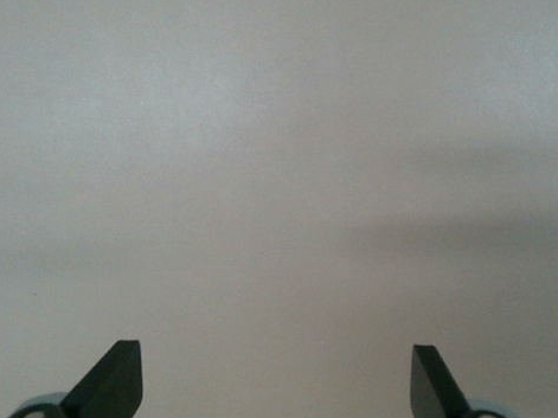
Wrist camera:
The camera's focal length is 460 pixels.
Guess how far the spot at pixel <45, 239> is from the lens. 0.555 m
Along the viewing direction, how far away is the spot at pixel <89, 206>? 0.544 m
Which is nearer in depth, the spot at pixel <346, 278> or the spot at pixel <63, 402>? the spot at pixel <63, 402>
